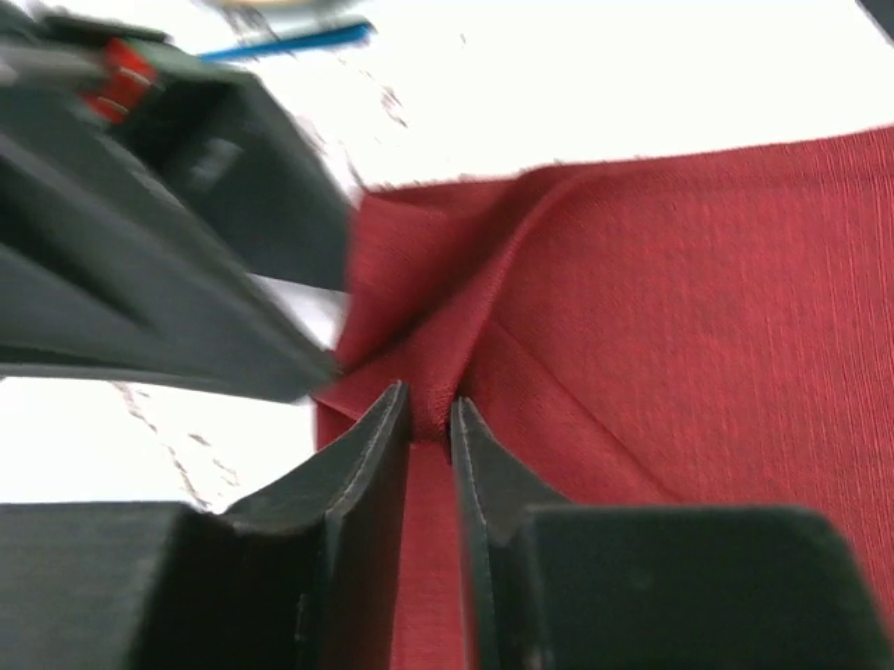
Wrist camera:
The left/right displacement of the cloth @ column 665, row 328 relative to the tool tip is 7.9 cm right.
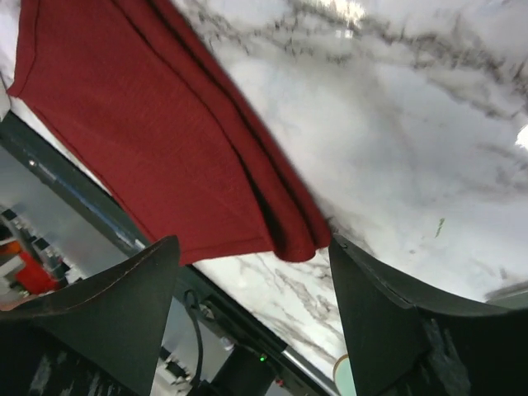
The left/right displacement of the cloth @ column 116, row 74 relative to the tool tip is 9.8 cm left.
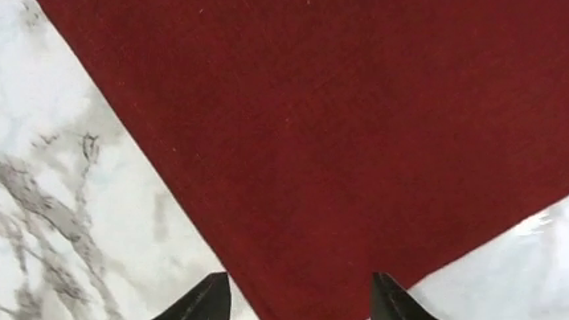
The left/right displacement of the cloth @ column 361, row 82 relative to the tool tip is 2.4 cm right.
